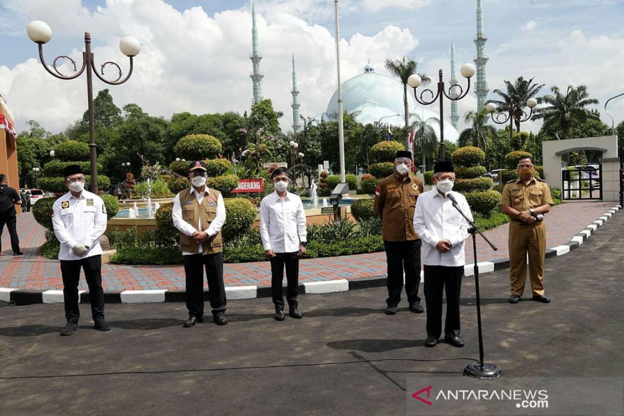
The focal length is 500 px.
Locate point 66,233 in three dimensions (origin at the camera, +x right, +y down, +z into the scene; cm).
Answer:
(-263, 28, 535)

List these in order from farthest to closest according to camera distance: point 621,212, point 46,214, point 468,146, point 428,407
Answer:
point 621,212 → point 468,146 → point 46,214 → point 428,407

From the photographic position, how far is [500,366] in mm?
3871

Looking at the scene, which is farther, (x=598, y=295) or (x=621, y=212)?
(x=621, y=212)

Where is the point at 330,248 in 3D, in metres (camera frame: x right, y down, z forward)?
(0.35, 0.76, 9.45)

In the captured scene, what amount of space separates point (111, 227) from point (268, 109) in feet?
148

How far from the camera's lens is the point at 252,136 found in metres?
47.1

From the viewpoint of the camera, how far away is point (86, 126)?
75250 mm

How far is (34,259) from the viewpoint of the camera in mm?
10141

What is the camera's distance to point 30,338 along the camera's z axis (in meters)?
5.11

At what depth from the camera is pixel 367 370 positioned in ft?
12.7

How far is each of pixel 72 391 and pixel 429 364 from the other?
271cm

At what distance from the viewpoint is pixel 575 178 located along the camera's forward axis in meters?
27.6

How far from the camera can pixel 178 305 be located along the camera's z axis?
6477mm

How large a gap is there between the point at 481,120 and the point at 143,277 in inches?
1812

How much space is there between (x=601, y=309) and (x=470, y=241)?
571cm

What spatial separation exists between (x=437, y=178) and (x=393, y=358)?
65.6 inches

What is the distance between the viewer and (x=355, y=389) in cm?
351

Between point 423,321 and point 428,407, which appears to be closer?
point 428,407

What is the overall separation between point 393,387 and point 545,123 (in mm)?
53006

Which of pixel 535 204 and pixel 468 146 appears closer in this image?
pixel 535 204

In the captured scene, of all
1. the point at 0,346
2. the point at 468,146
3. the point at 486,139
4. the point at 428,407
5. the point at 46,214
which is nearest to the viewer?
the point at 428,407

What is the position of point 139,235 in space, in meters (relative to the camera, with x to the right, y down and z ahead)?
(-3.56, 0.56, 10.27)
